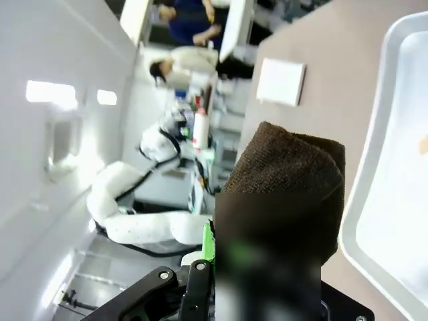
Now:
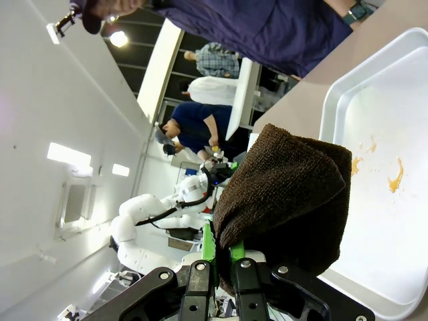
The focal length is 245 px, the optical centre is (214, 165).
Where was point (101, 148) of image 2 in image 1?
[85, 78]
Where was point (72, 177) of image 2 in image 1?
[56, 114]
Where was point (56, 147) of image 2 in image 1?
[35, 86]
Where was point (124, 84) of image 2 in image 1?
[105, 8]
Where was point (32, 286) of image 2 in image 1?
[29, 239]
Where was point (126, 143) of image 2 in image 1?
[111, 69]
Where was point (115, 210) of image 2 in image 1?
[104, 140]
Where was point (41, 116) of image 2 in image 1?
[14, 59]
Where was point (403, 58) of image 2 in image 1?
out of view
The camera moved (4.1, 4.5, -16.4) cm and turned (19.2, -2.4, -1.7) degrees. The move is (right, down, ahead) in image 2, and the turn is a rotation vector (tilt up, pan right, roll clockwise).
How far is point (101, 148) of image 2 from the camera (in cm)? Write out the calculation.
Match in image 1: (85, 78)
Lens distortion: too large to triangulate
Depth ≈ 337.5 cm
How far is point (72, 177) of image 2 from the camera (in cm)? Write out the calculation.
Match in image 1: (56, 114)
Lens distortion: too large to triangulate
Depth ≈ 267.7 cm
